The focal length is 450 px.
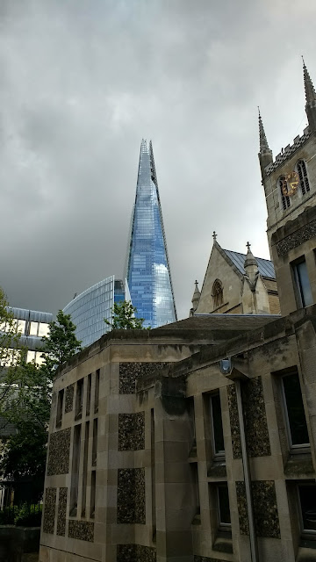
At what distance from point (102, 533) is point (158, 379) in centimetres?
506

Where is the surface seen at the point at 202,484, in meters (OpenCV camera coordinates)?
(1.05, 4.82, 10.55)

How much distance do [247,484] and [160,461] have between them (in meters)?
2.91

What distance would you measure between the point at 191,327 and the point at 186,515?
6.58 m

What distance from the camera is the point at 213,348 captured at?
36.7ft

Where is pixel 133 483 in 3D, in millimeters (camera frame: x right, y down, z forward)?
(-716, 6002, 13211)

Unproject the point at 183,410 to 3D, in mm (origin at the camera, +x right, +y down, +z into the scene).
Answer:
(657, 3400, 11695)

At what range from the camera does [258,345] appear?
32.4 feet

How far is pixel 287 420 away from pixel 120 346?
6.97 m

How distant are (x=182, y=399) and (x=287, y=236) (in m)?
5.13

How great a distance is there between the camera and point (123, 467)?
1334 centimetres

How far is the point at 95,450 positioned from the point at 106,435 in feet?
5.64

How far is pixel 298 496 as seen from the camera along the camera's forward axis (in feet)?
27.5

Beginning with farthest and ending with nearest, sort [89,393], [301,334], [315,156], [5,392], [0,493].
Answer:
[315,156]
[0,493]
[5,392]
[89,393]
[301,334]

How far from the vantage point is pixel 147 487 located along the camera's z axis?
40.2 ft

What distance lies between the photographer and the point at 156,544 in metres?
11.1

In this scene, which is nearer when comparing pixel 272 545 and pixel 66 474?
pixel 272 545

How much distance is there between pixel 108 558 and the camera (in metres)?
12.5

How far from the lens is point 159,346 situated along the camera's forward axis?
48.3 feet

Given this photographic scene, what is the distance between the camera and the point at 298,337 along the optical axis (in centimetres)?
844

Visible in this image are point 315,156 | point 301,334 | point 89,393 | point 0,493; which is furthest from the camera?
point 315,156

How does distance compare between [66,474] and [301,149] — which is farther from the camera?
[301,149]
